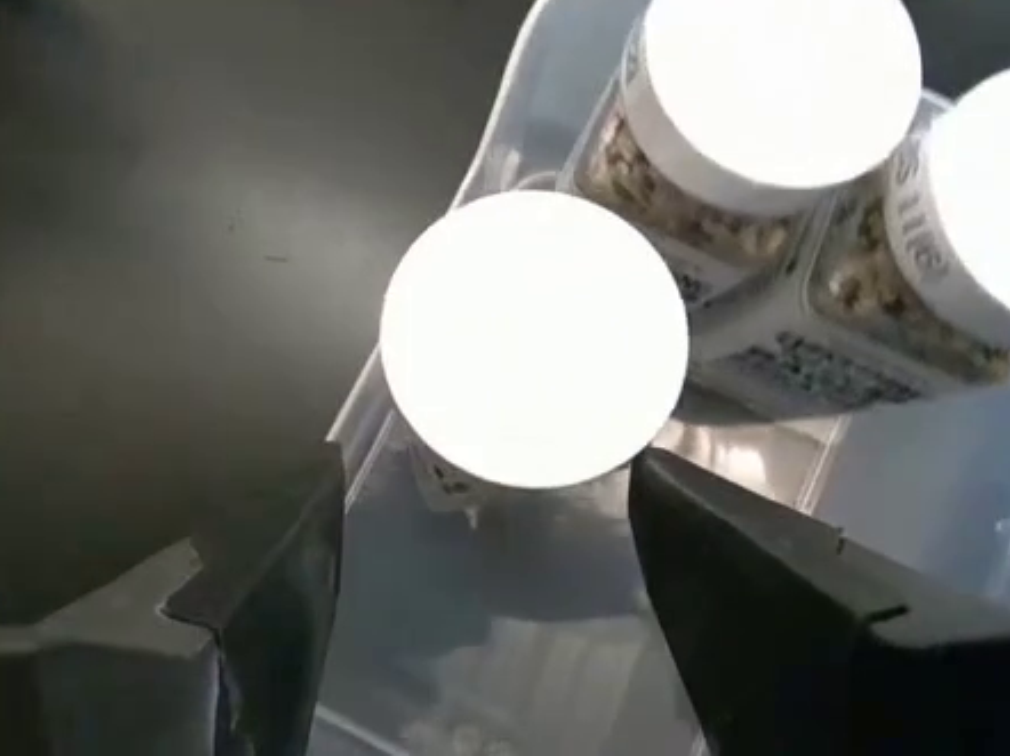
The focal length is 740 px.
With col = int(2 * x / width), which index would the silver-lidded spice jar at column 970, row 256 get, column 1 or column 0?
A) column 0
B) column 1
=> B
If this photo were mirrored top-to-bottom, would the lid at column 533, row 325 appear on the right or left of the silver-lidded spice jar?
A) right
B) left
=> B
